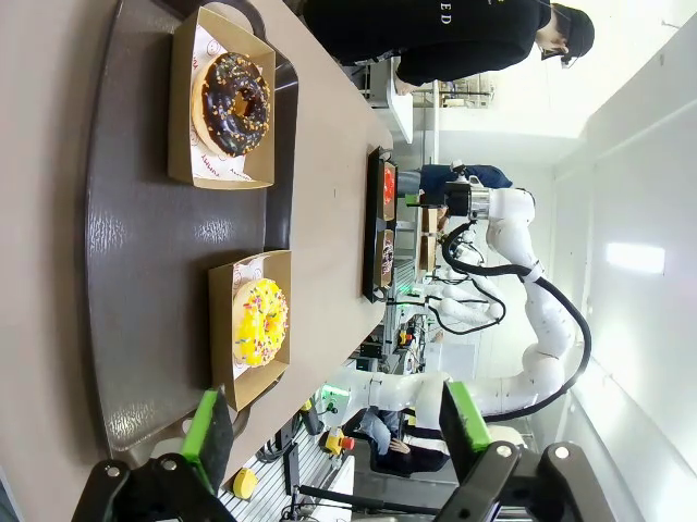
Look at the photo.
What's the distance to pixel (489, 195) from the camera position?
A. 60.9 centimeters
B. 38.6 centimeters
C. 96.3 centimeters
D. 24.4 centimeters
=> C. 96.3 centimeters
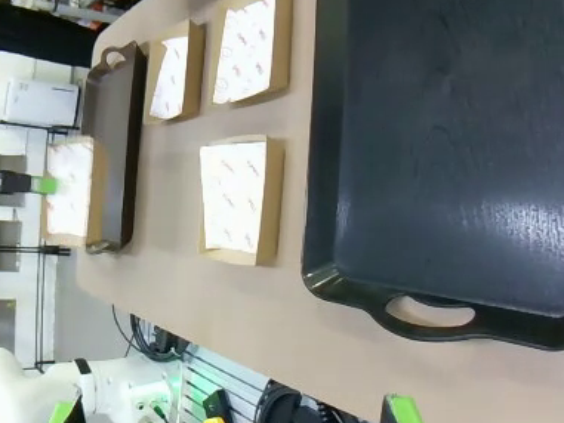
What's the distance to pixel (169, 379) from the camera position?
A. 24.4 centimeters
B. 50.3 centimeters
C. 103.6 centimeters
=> C. 103.6 centimeters
